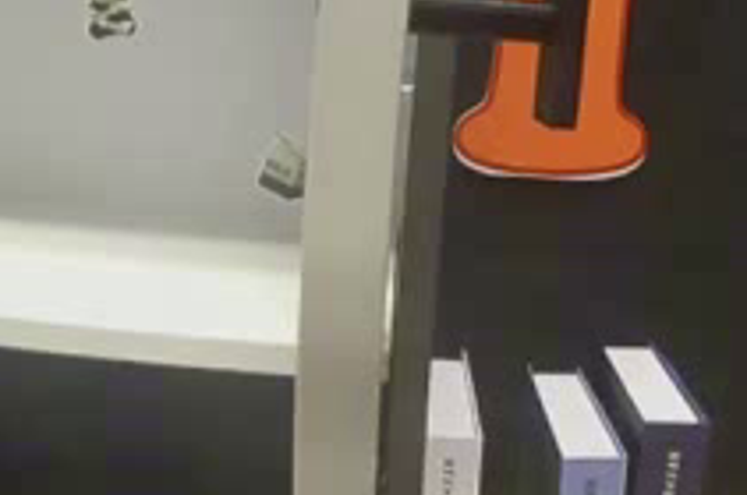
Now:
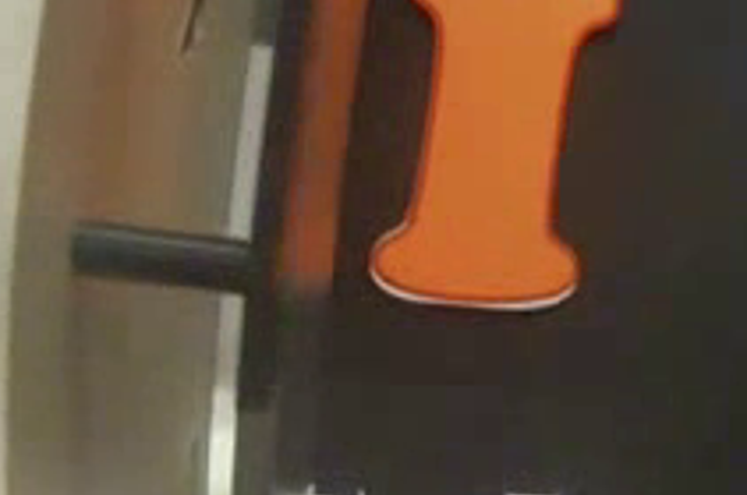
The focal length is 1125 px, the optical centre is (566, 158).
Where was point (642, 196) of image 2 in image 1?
[705, 72]
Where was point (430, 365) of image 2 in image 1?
[516, 235]
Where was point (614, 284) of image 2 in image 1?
[680, 155]
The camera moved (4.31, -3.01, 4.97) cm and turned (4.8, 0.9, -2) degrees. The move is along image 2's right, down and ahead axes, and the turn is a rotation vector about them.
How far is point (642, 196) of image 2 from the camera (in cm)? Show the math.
Match in image 1: (705, 72)
Lens distortion: too large to triangulate
Depth: about 86.2 cm
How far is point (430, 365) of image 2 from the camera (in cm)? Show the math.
Match in image 1: (516, 235)
Lens distortion: too large to triangulate
Depth: about 81.5 cm
